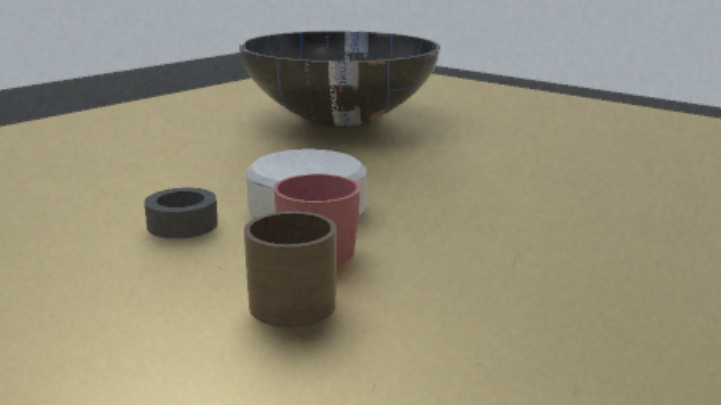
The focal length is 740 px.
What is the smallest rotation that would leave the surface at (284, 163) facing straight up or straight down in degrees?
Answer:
about 0 degrees
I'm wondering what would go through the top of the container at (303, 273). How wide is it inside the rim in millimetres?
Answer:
about 43 millimeters
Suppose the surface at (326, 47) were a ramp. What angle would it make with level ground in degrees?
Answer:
about 70 degrees
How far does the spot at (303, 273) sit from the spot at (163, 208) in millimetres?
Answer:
about 157 millimeters
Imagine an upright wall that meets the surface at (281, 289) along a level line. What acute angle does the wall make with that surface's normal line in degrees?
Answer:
about 89 degrees
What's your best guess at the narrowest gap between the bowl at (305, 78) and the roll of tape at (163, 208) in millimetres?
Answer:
about 204 millimeters
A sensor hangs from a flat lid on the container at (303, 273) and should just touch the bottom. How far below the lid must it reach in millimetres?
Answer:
about 38 millimeters
